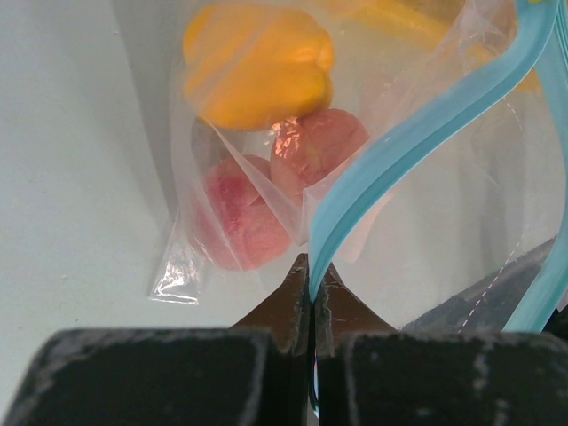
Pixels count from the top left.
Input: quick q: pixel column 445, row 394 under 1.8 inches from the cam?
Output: Yep.
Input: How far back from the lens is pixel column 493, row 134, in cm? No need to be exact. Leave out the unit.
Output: 43
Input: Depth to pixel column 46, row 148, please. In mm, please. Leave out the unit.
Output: 229
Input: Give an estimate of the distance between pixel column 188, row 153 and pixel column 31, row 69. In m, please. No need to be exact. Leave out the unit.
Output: 0.09
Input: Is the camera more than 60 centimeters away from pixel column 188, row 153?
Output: Nope.
